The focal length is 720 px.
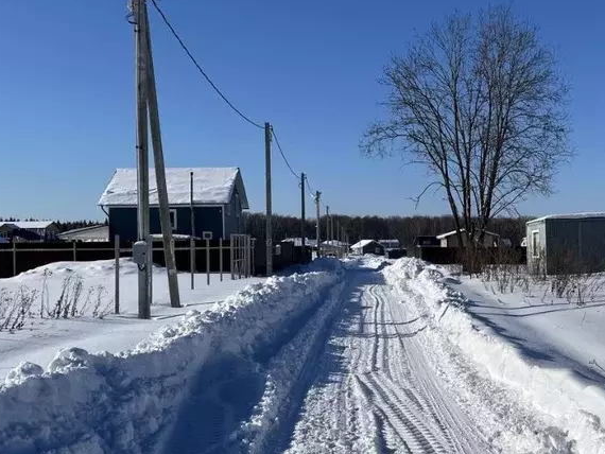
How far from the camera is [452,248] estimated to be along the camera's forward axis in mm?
50303

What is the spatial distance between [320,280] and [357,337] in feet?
48.4

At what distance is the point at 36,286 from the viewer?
25317 millimetres

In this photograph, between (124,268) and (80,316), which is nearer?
(80,316)

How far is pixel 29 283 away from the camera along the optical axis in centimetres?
2739

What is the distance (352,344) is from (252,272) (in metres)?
21.3

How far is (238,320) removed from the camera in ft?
41.3

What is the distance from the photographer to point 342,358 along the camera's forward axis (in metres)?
10.7

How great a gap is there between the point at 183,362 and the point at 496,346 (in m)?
4.14

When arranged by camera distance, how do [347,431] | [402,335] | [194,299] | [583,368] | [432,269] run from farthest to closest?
[432,269], [194,299], [402,335], [583,368], [347,431]

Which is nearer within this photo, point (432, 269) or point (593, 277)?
point (593, 277)

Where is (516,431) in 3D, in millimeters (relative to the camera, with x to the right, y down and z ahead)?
(1919, 1841, 6179)

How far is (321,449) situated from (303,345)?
581cm

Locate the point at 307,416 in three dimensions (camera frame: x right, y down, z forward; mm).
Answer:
(49, 1912, 7168)

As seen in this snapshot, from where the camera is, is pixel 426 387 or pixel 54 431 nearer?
pixel 54 431

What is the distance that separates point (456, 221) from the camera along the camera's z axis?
3631 centimetres

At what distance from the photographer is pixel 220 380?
8.87 meters

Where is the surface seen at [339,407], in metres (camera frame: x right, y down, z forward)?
(0.39, 1.91, 7.46)

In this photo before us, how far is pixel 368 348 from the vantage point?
11.6 m

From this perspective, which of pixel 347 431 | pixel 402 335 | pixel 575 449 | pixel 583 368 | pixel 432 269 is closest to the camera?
pixel 575 449

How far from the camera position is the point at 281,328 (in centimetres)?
1375

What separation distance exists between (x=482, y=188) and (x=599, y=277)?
15.2m

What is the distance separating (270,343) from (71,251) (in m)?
30.2
